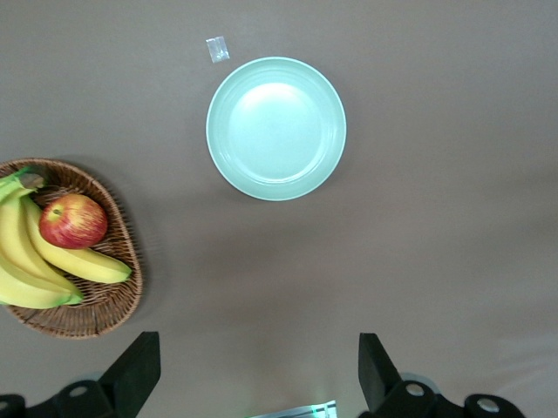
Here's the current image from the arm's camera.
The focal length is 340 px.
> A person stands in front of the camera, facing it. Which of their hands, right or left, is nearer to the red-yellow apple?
right
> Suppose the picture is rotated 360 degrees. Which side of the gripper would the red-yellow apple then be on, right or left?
left
